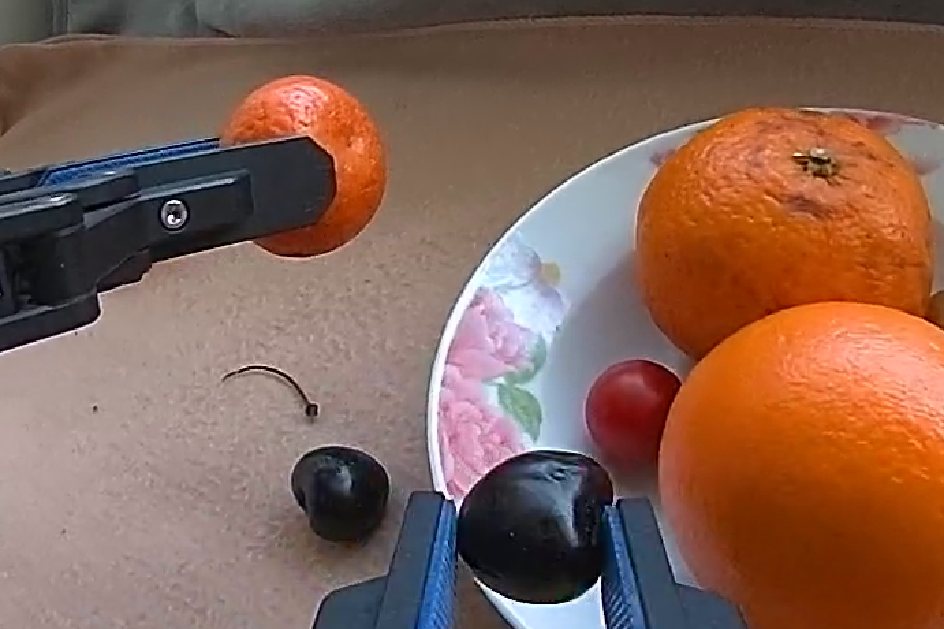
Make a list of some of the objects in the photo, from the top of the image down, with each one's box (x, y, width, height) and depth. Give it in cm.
1. large orange: [635, 108, 298, 250], 17.3 cm
2. red cherry tomato: [585, 360, 95, 109], 19.1 cm

